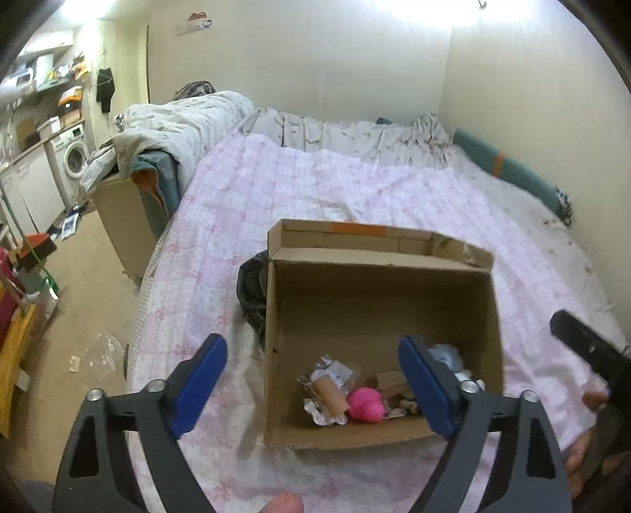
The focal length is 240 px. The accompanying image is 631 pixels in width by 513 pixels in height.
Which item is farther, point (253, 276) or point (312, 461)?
point (253, 276)

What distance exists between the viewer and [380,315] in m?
0.328

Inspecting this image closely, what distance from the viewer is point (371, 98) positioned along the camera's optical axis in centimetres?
132.2

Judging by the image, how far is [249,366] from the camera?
0.302 m

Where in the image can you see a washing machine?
(75, 162)

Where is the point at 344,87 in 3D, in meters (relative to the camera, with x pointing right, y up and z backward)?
(0.207, 1.188, -1.258)

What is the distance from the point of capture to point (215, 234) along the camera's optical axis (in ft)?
1.463

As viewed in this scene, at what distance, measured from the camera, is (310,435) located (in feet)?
0.678

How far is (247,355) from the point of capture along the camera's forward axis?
313mm

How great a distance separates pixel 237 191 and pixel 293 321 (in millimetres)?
372

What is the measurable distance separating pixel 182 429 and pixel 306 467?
0.234 metres

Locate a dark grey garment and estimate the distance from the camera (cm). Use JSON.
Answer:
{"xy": [251, 292], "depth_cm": 35.0}

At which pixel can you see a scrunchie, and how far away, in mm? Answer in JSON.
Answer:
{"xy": [406, 407], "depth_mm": 265}

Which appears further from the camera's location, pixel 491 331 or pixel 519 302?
pixel 519 302

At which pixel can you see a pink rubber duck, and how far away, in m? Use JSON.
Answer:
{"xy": [366, 403], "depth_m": 0.251}

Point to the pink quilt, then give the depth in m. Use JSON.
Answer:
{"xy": [355, 190], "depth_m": 0.641}

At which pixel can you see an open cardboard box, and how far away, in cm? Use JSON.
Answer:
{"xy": [379, 300], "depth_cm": 33.5}

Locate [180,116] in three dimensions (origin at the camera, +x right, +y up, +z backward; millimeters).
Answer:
(-385, 442, -528)

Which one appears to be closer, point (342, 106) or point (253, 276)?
point (253, 276)

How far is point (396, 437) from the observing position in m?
0.186

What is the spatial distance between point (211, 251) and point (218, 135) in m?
0.480

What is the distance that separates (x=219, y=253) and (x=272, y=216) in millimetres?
180

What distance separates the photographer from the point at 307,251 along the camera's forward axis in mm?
288
